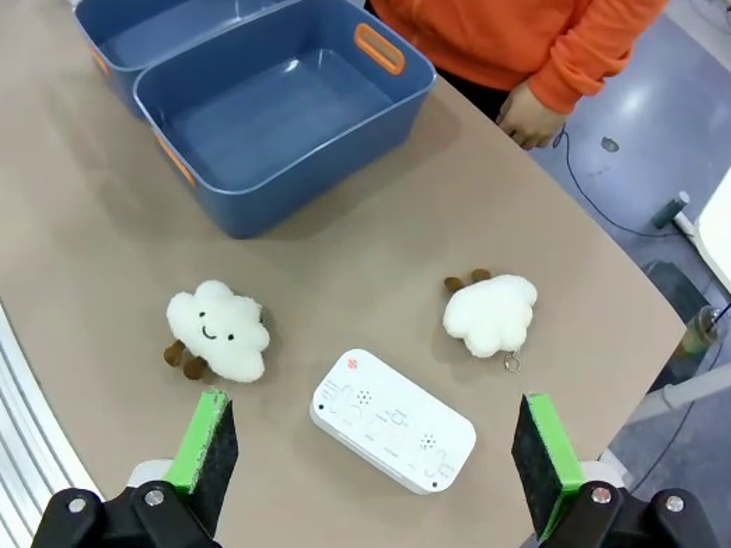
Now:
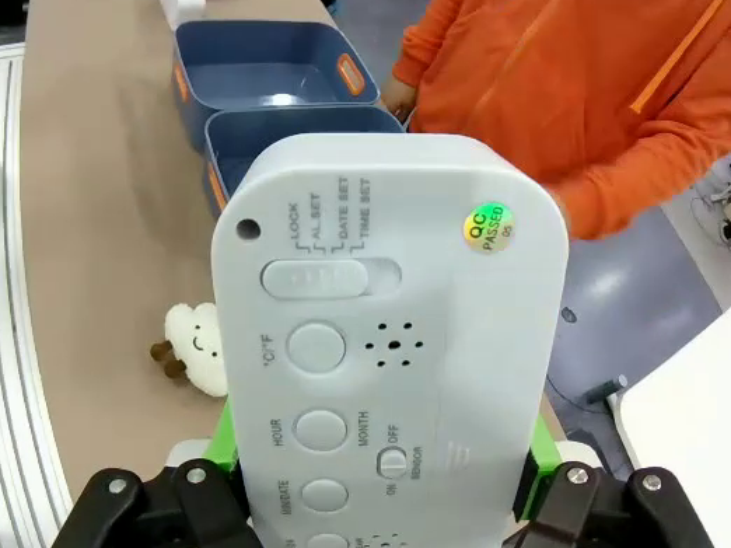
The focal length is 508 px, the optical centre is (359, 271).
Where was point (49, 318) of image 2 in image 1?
[51, 365]
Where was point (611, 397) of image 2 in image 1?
[678, 217]
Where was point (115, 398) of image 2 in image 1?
[146, 423]
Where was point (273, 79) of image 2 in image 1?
[200, 12]
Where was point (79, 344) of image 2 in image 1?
[89, 379]
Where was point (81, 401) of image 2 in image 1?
[113, 440]
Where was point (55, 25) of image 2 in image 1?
out of view
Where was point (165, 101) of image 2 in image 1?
[95, 84]
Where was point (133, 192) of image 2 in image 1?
[92, 193]
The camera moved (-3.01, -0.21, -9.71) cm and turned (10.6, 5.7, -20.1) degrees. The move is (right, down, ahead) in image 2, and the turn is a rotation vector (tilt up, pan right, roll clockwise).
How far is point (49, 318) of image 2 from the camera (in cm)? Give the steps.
Same point in image 1: (51, 365)
Lens distortion: too large to triangulate
Depth by eye ≈ 47.1 cm
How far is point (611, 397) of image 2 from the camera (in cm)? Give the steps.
Same point in image 1: (678, 217)
Lens distortion: too large to triangulate
Depth by eye ≈ 189.6 cm
